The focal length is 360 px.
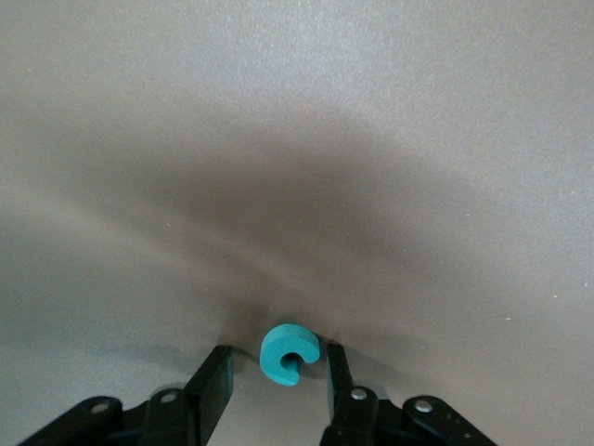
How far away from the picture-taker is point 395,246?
0.453 ft

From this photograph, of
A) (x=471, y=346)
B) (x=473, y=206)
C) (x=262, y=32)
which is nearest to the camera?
(x=262, y=32)

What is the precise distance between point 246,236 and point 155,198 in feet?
0.116

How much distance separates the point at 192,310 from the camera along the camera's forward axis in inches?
5.71

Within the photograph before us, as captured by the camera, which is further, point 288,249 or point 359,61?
point 288,249

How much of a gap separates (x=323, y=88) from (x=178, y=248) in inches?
3.07

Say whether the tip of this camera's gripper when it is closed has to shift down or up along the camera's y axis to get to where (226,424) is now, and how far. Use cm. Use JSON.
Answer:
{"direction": "down", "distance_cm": 2.9}

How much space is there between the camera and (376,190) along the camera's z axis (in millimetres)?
130

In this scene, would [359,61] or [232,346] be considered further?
[232,346]

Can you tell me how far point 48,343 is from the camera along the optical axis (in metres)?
0.149

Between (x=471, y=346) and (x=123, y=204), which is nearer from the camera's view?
(x=123, y=204)

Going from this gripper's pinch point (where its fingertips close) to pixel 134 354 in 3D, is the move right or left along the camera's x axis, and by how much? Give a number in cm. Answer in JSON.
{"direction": "left", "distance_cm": 6.0}

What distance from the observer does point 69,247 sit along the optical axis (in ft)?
0.444

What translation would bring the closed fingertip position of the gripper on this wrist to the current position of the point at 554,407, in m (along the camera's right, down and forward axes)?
(0.129, 0.022, 0.002)

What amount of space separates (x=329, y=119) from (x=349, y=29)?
0.028 metres

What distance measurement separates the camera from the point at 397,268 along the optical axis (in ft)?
0.462

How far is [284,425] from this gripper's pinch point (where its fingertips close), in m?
0.030

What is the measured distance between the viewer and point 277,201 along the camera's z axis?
0.430 feet

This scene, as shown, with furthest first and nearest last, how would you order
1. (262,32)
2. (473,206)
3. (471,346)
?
(471,346) > (473,206) > (262,32)

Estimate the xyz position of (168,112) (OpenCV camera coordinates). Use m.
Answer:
(-0.044, -0.038, 0.120)

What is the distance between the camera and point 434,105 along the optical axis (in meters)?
0.121

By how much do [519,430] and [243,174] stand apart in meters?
0.176

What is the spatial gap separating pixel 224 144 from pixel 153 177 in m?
0.028

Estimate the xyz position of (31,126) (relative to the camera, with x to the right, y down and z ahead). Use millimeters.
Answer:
(-91, -34, 121)

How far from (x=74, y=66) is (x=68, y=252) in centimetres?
6.7

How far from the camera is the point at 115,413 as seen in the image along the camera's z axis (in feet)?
0.345

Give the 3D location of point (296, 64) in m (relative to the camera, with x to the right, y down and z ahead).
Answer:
(-0.001, -0.053, 0.116)
